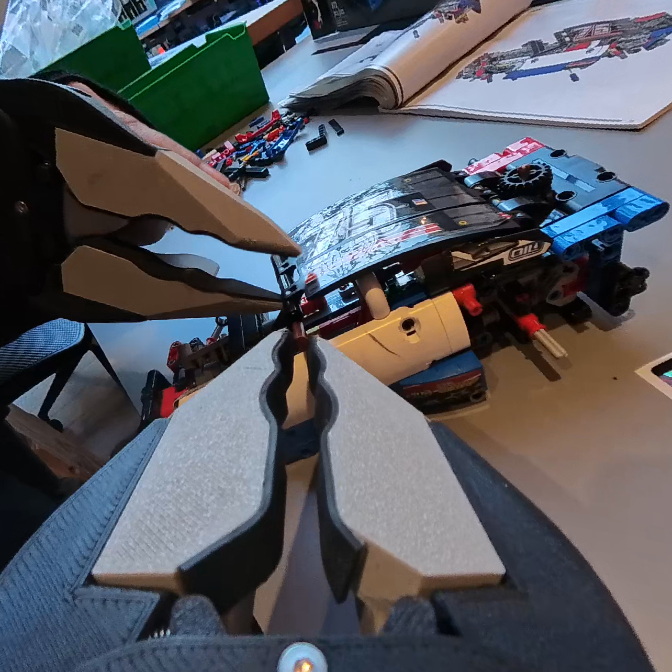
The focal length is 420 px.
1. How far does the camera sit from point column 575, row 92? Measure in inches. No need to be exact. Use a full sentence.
The distance from the camera to point column 575, row 92 is 14 in.
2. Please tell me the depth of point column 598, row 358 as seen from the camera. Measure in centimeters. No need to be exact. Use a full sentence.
Measured from the camera, point column 598, row 358 is 18 cm away.
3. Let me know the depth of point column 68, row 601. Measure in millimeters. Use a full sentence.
The camera sees point column 68, row 601 at a depth of 53 mm.
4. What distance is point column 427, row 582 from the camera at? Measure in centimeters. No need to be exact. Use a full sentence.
The estimated depth of point column 427, row 582 from the camera is 6 cm.
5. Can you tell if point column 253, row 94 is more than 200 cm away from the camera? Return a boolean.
false
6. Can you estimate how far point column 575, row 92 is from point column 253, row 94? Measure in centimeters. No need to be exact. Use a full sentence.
The 3D distance between point column 253, row 94 and point column 575, row 92 comes to 51 cm.
